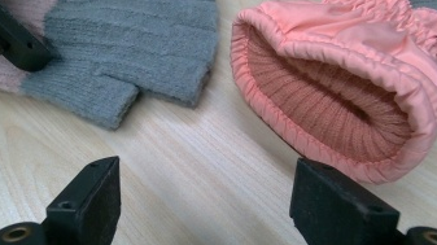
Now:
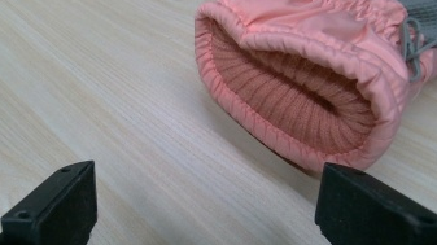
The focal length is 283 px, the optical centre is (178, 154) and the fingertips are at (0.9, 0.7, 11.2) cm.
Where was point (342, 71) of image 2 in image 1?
[381, 83]
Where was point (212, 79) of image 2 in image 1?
[245, 83]
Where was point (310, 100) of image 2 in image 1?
[344, 108]
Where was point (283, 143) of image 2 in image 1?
[313, 148]
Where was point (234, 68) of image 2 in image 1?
[268, 73]
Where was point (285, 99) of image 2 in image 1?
[319, 106]
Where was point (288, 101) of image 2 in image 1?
[322, 108]
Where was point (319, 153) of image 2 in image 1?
[350, 160]
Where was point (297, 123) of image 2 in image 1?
[329, 130]
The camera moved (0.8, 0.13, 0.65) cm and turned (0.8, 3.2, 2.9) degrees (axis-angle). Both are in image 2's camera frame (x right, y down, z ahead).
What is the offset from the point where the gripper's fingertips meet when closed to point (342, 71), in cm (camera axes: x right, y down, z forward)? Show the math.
In image 1: (381, 83)
Lens distortion: small
Without the rotation = (381, 83) rotated by (-0.8, -3.2, -2.9) degrees = (354, 80)
Shift in x = 354 - 342 = 12 px
Pixels from centre = 354 - 178 = 176 px
Depth = (focal length · move right - pixels from centre · move ahead) / shift = (283 · 0.8 - 176 · 0.65) / 12 = (226.4 - 114.4) / 12 = 112 / 12 = 9.3 cm
Right of the camera = (x - centre x) · depth / focal length = (342 - 178) · 9.3 / 283 = 5.4 cm
Down from the camera = (y - centre y) · depth / focal length = (71 - 154) · 9.3 / 283 = -2.7 cm
Offset = (right, down, depth) - fingertips = (5.4, -2.7, 9.3) - (0.9, 0.7, 11.2) = (4.5, -3.4, -1.9) cm
Between the fingers? no
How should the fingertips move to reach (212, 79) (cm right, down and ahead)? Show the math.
In image 1: (245, 83)
Lens distortion: small
Without the rotation = (245, 83) rotated by (-0.8, -3.2, -2.9) degrees = (225, 85)
Shift in x = 225 - 212 = 13 px
Pixels from centre = 225 - 178 = 47 px
Depth = (focal length · move right - pixels from centre · move ahead) / shift = (283 · 0.8 - 47 · 0.65) / 13 = (226.4 - 30.55) / 13 = 195.85 / 13 = 15.1 cm
Right of the camera = (x - centre x) · depth / focal length = (212 - 178) · 15.1 / 283 = 1.8 cm
Down from the camera = (y - centre y) · depth / focal length = (79 - 154) · 15.1 / 283 = -4.0 cm
Offset = (right, down, depth) - fingertips = (1.8, -4.0, 15.1) - (0.9, 0.7, 11.2) = (0.9, -4.7, 3.9) cm
Between the fingers? no
